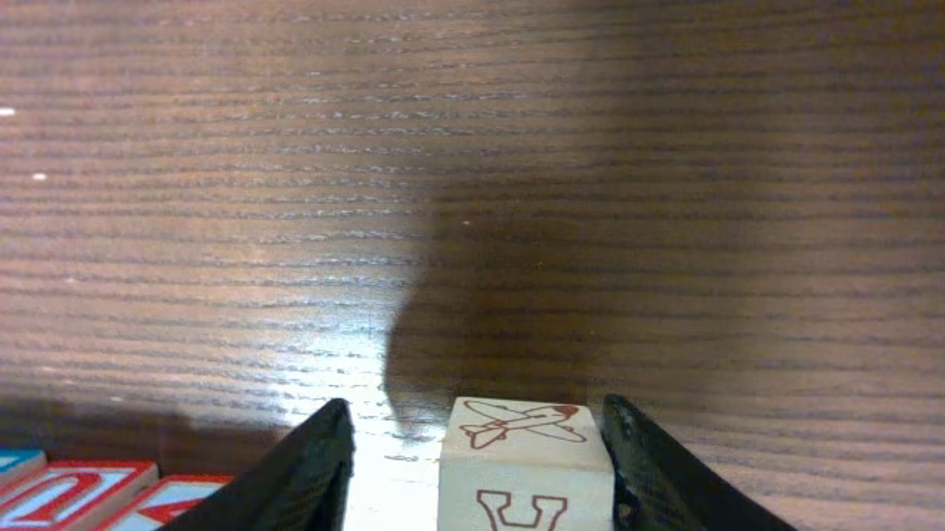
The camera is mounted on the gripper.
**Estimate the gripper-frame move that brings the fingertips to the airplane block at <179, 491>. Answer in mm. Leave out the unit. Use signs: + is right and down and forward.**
[-67, 23, 6]

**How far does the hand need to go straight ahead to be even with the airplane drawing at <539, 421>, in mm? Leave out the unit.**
5

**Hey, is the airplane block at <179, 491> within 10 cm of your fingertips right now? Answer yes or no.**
Yes

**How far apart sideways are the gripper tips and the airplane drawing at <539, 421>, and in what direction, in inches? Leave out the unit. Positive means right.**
0.6

